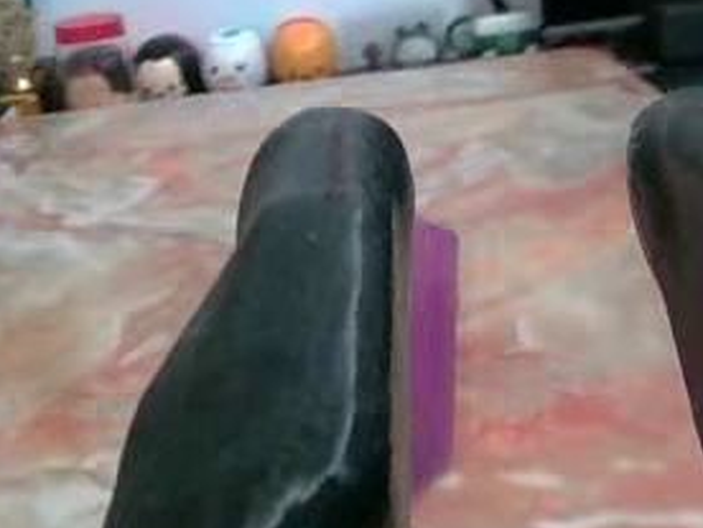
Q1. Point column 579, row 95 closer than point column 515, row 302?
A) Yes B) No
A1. B) No

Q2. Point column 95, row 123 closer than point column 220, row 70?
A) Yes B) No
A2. A) Yes

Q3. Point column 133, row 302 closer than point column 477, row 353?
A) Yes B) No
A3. B) No

